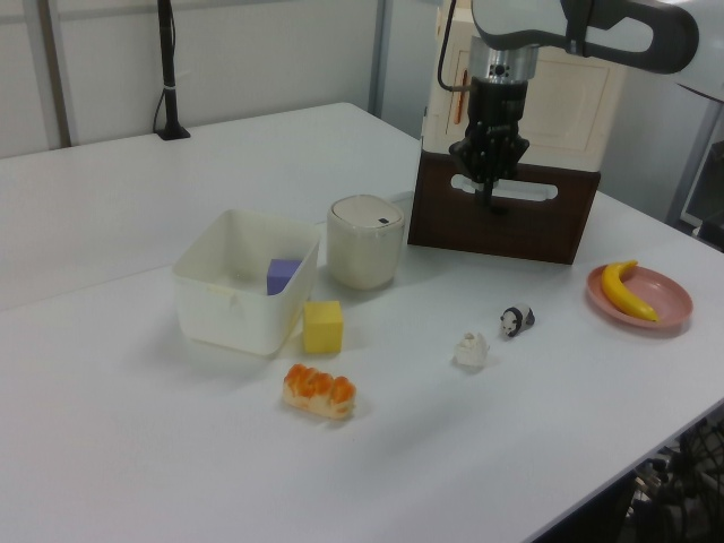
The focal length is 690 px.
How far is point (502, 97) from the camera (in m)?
0.894
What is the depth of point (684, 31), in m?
0.620
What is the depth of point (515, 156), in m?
0.977
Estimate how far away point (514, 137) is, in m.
0.962
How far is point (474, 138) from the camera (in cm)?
92.8
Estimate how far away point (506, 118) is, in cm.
90.7
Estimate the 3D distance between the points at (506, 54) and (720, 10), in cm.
28.7
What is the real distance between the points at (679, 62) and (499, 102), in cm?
28.5
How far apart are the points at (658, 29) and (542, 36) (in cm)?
12.1
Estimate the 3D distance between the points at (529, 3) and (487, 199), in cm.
32.6
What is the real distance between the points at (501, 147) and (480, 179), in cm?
5.2
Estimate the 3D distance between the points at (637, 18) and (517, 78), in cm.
24.4
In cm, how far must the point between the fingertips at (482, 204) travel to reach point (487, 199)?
1.4
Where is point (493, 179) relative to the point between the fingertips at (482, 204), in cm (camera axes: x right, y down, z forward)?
1.1, -3.3, -2.6
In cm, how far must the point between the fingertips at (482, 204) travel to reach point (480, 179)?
4.6
